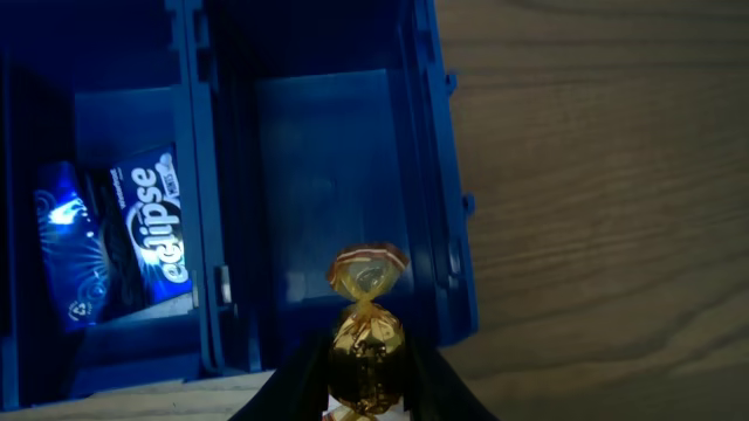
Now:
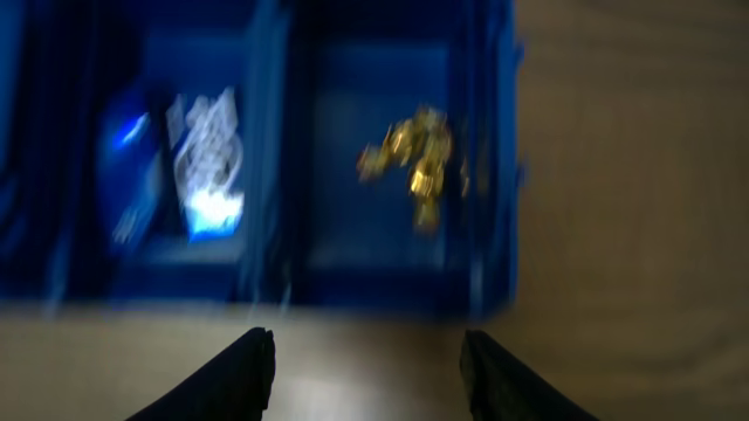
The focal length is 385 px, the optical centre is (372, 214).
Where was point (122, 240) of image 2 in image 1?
[82, 311]
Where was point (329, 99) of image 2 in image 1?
[276, 137]
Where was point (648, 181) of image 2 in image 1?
[596, 175]
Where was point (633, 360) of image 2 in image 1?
[600, 348]
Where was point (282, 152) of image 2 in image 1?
[229, 214]
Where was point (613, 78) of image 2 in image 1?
[552, 79]
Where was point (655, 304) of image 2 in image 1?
[615, 292]
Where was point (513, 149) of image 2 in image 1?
[455, 182]
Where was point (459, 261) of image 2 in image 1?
[423, 284]
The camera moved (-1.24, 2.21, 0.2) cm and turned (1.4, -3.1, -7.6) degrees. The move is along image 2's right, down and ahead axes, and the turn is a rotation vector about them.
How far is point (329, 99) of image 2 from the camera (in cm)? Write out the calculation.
In image 1: (276, 137)
Lens distortion: small
Without the rotation = (276, 137) rotated by (-1.4, 3.1, 7.6) degrees = (308, 137)
Shift in y = 137 - 99 = 38 px
Pixels from centre = 137 - 214 = -77 px
Depth = (focal length * move down - pixels from centre * move ahead) / shift = (385 * 2.21 - (-77) * 0.2) / 38 = (850.85 - (-15.4)) / 38 = 866.25 / 38 = 22.8 cm
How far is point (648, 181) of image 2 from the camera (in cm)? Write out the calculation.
In image 1: (596, 175)
Lens distortion: small
Without the rotation = (596, 175) rotated by (-1.4, 3.1, 7.6) degrees = (627, 216)
Shift in y = 216 - 181 = 35 px
Pixels from centre = 216 - 214 = 2 px
Depth = (focal length * move down - pixels from centre * move ahead) / shift = (385 * 2.21 - 2 * 0.2) / 35 = (850.85 - 0.4) / 35 = 850.45 / 35 = 24.3 cm
